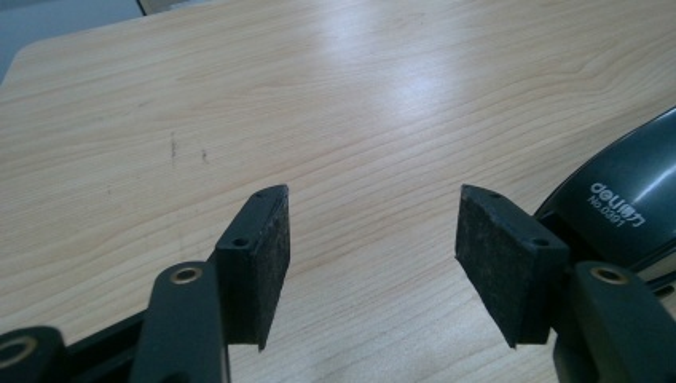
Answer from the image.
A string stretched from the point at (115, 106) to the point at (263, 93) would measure 12.9 cm.
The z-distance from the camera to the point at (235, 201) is 21.0 cm.
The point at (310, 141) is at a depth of 24.2 cm.
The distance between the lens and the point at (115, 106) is 29.3 cm.
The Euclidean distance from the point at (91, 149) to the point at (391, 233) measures 23.0 cm.
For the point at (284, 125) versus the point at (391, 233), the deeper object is the point at (284, 125).
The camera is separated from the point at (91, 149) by 25.6 cm.
